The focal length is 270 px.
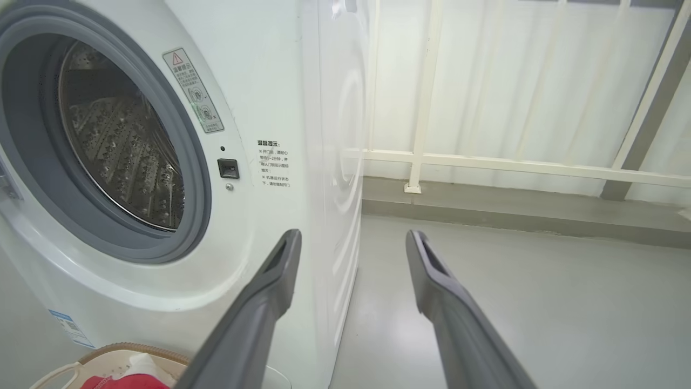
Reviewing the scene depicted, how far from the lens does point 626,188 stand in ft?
3.643

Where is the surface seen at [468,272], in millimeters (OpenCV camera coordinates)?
(407, 179, 869)

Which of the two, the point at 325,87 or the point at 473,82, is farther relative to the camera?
the point at 473,82

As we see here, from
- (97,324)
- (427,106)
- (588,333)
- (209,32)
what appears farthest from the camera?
(427,106)

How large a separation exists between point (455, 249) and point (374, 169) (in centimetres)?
54.8

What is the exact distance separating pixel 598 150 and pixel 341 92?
1.312 m

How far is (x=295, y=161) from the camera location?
0.258 m

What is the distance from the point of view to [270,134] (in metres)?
0.249

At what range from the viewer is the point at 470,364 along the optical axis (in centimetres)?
6.0

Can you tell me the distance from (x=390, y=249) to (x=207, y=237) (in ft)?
2.352

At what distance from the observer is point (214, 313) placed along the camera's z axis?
39.8 centimetres

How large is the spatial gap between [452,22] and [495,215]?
764mm

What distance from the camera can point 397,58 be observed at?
3.477 ft

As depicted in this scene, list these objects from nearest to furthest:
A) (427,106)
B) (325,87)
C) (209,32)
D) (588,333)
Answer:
(209,32), (325,87), (588,333), (427,106)

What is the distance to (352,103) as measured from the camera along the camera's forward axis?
43.3 centimetres

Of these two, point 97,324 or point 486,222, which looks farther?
point 486,222

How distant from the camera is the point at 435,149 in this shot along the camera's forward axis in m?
1.196

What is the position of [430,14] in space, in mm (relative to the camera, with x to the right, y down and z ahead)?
(303, -724, 917)

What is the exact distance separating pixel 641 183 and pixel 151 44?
1.738 meters

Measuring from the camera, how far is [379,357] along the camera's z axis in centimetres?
60.3

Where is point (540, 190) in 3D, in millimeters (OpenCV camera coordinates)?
(926, -132, 1233)

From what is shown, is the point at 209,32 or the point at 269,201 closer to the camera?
the point at 209,32

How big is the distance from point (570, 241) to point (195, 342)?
1.282 m
